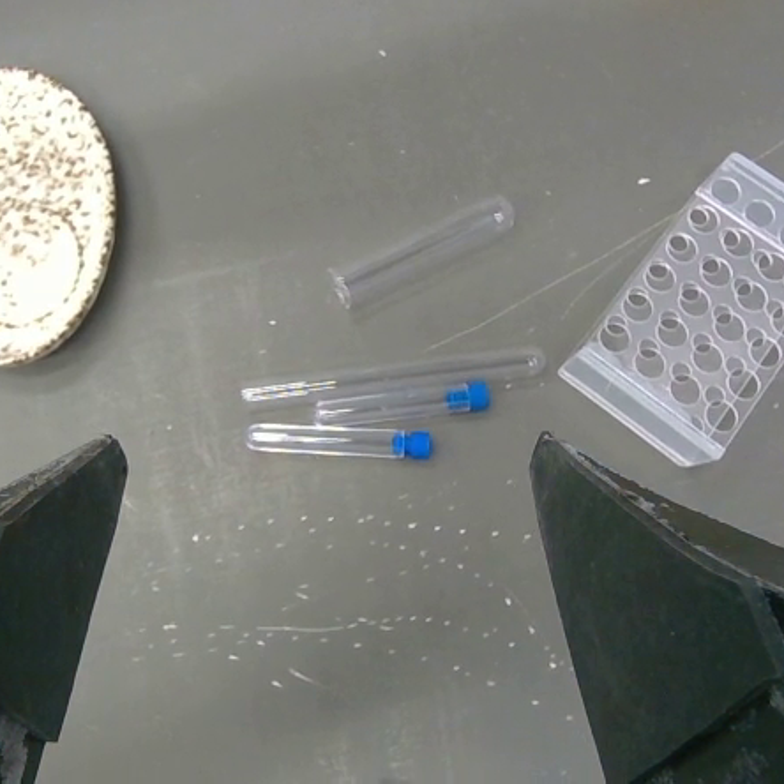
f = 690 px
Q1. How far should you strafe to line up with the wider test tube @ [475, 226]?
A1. 2.9 inches right

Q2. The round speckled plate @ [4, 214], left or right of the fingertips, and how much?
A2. 6.9 inches left

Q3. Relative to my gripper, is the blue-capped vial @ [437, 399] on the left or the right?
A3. Right

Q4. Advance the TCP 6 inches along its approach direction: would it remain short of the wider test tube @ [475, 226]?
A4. Yes

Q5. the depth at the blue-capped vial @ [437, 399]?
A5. 13.4 inches

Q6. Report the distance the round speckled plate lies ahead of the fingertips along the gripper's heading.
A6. 8.5 inches

